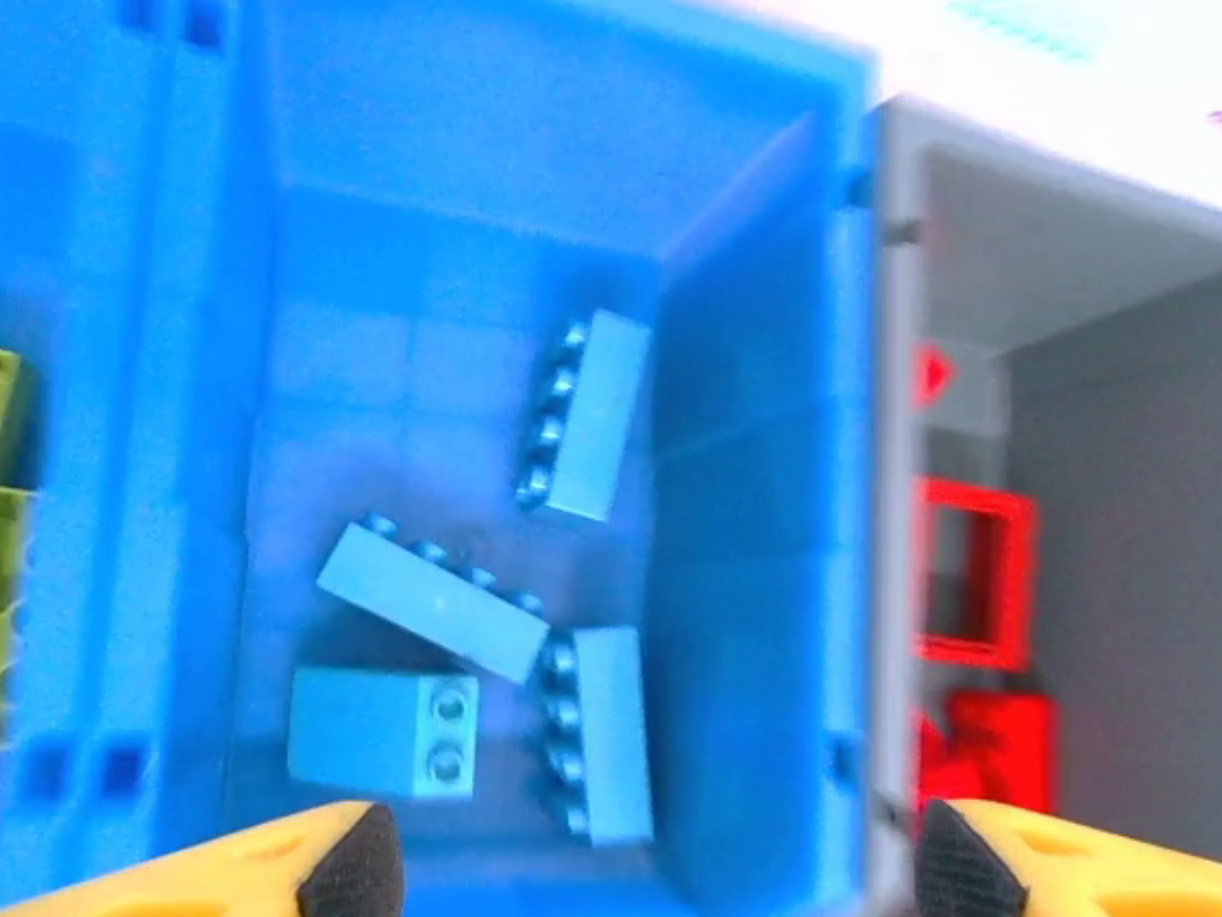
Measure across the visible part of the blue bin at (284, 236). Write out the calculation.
Physical size ≈ 16.3 cm
Edge pixels: (38, 484), (870, 484)
Size in the image = 870 − 38 = 832 px
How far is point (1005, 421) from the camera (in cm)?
35.1
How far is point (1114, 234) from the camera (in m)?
0.254
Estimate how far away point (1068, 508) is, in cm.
32.0
